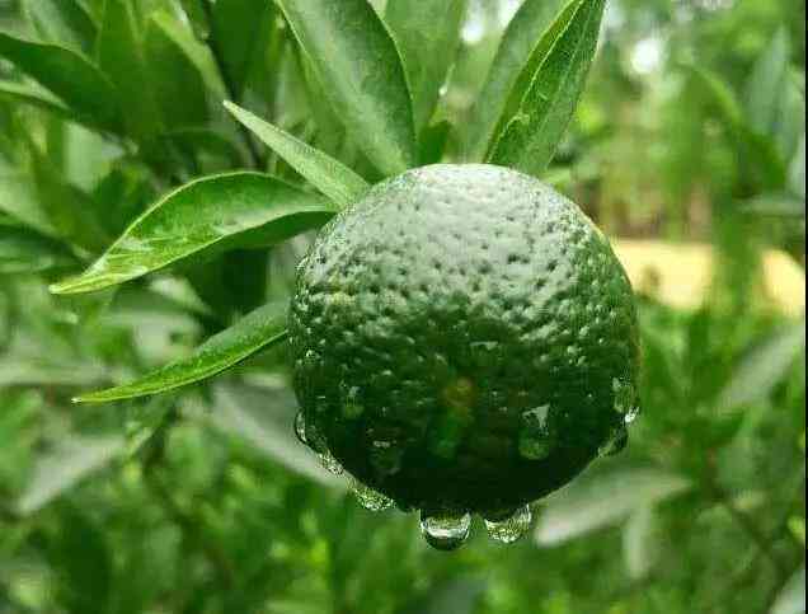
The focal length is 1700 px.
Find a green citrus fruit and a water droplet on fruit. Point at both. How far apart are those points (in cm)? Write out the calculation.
Green citrus fruit: pixel (463, 341), depth ≈ 25.5 cm
Water droplet on fruit: pixel (536, 434), depth ≈ 25.8 cm
Gap across the image ≈ 1.8 cm
Depth gap = 25.8 − 25.5 = 0.3 cm
Distance = √(gap across the image² + depth gap²) = √(1.8² + 0.3²) = 1.8 cm
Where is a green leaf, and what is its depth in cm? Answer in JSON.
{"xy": [203, 225], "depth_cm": 26.6}
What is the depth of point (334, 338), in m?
0.264
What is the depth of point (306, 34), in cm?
28.5
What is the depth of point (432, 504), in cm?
27.0
